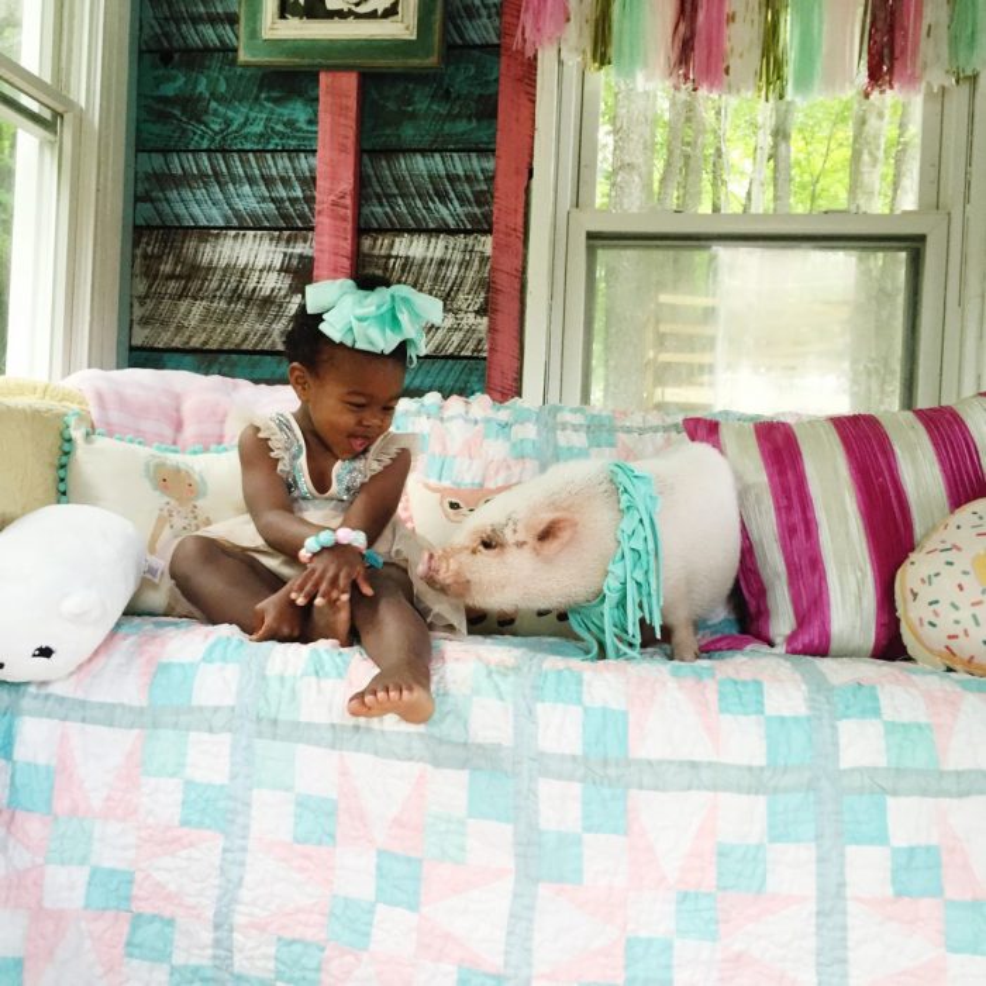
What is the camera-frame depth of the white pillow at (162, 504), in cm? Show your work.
Edges: (68, 417), (192, 614)
Actual size across the line of sight ≈ 36.8 cm
Apparent size = sqrt((192 - 68)^2 + (614 - 417)^2) = 233 px
Focal length ≈ 1010 px
Distance = focal length * actual size / apparent size = 1010 * 36.8 / 233 = 159.5 cm
